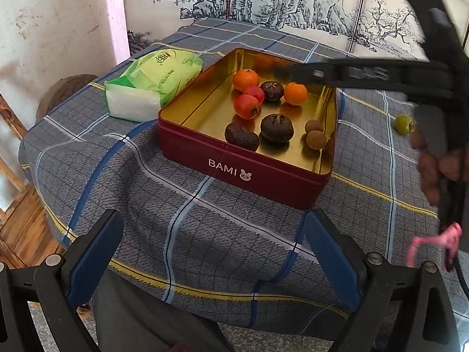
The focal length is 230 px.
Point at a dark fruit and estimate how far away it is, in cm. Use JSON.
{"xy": [235, 134], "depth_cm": 23.3}
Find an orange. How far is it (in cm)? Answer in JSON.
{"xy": [294, 92], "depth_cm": 31.4}
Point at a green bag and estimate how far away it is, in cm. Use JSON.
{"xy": [151, 82], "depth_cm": 25.7}
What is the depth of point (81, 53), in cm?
82.9
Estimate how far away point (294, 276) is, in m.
0.16
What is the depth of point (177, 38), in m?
0.56
